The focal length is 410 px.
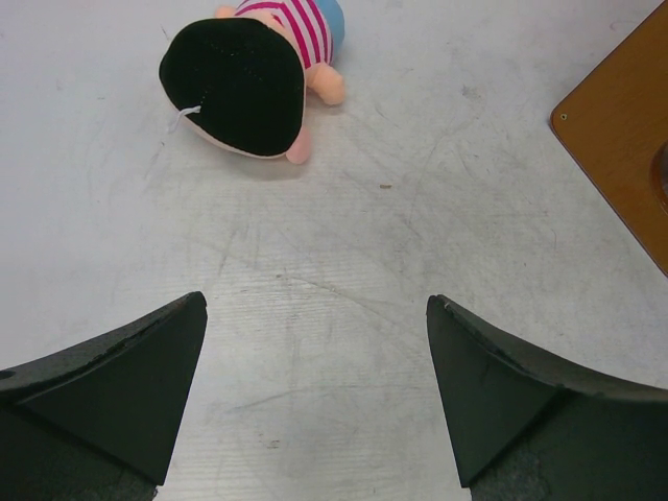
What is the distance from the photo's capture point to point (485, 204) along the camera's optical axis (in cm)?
36.6

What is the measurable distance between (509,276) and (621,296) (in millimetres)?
101

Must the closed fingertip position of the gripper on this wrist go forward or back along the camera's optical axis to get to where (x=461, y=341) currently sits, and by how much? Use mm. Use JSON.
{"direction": "back", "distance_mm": 38}

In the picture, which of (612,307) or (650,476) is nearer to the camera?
(650,476)

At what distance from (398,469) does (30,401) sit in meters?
0.302

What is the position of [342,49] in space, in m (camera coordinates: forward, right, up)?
(0.394, 0.011, 0.198)

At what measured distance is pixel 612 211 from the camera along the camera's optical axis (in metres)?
0.371

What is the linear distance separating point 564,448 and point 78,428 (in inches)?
3.33

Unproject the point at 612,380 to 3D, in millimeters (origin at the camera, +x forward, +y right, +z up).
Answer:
(75, 52, -23)

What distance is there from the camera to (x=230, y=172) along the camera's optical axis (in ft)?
1.178

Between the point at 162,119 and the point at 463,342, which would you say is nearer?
the point at 463,342

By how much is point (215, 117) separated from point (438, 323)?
0.756 feet

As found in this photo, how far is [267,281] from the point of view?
340mm

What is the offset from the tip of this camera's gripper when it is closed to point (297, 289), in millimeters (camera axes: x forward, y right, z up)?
(190, -23, -11)

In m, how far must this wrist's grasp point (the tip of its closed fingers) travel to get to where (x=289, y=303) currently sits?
0.191

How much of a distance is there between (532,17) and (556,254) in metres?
0.249

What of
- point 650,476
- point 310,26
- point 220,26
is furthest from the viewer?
point 310,26

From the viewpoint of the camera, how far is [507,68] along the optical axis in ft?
1.311

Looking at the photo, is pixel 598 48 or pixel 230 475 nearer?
pixel 230 475

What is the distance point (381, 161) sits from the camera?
37.0 centimetres

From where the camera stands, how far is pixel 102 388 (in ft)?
0.276

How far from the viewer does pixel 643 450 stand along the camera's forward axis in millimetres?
51

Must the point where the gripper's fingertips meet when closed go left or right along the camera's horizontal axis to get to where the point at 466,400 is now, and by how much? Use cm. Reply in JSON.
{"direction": "right", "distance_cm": 4.0}

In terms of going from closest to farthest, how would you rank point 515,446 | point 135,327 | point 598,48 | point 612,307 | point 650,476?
1. point 650,476
2. point 515,446
3. point 135,327
4. point 612,307
5. point 598,48

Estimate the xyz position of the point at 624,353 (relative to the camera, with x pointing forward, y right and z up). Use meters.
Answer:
(0.343, 0.247, -0.083)

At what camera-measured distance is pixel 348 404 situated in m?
0.321

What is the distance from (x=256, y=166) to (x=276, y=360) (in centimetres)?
16.7
